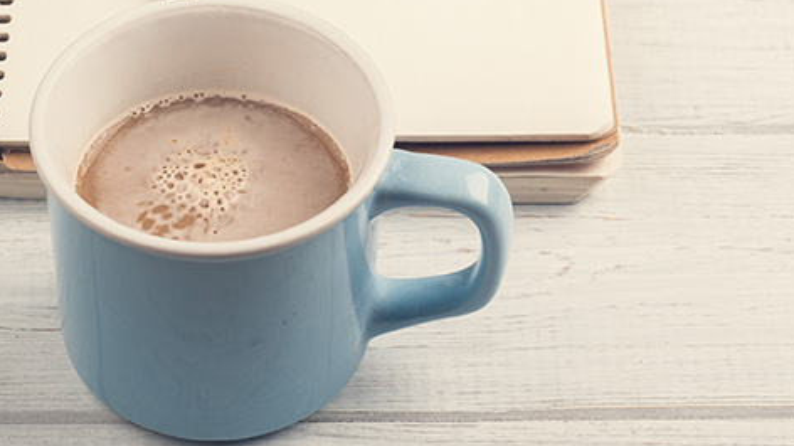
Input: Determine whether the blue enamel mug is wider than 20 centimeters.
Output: No.
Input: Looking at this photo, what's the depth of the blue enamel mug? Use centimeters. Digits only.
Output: 48.2
